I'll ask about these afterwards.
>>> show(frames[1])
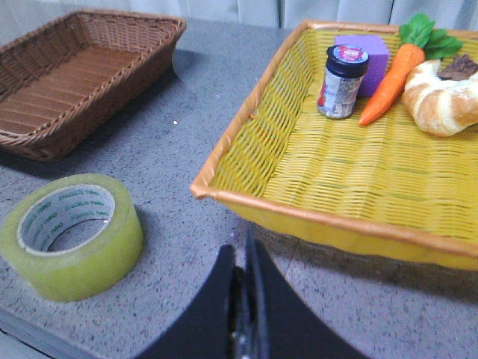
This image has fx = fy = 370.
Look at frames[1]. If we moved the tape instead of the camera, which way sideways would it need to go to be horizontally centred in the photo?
right

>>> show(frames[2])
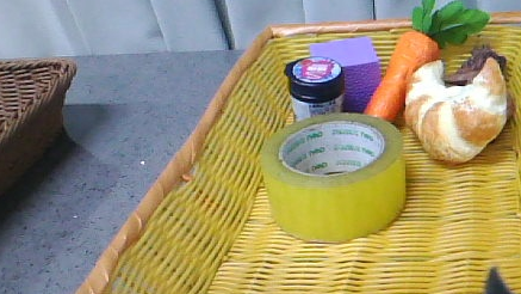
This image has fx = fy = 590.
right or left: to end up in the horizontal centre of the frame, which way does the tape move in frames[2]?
left

